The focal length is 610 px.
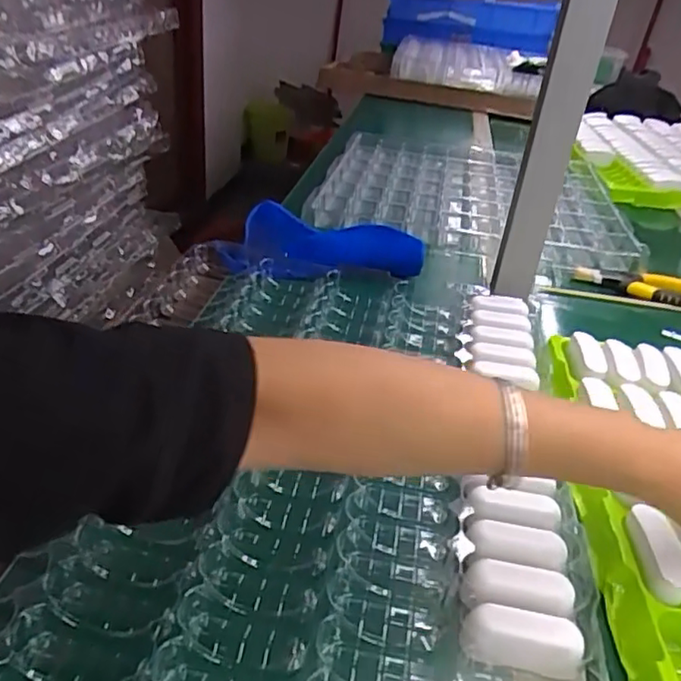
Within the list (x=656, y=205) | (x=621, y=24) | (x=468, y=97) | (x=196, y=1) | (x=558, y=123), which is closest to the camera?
(x=558, y=123)

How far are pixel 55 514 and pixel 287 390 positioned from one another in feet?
0.358

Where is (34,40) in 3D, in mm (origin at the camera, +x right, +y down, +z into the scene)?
(-378, -370, 748)

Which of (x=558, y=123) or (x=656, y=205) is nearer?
(x=558, y=123)

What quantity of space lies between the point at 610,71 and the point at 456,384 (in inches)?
73.58

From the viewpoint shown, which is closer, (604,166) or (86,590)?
(86,590)

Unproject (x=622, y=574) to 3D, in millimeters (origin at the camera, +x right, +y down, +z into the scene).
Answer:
(177, 147, 381)

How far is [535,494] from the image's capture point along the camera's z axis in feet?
1.356

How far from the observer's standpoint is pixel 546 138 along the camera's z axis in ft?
1.801

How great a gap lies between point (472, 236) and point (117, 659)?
657 millimetres

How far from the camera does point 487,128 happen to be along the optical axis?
1621mm

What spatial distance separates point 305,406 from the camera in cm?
28.9

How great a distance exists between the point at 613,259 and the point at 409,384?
580 mm

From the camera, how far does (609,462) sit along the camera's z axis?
0.320 metres

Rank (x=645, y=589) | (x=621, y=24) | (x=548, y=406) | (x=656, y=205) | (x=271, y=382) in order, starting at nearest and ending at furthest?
(x=271, y=382), (x=548, y=406), (x=645, y=589), (x=656, y=205), (x=621, y=24)

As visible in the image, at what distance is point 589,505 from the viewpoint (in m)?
0.432

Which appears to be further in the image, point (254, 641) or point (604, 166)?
point (604, 166)

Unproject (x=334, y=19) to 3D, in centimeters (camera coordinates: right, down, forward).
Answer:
(-2.7, -136.3, 257.4)

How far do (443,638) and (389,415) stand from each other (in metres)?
0.148

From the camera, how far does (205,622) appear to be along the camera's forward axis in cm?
34.4

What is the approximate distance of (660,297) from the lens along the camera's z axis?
0.733 metres

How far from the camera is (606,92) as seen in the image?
1.594 m

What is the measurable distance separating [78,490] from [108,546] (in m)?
0.167
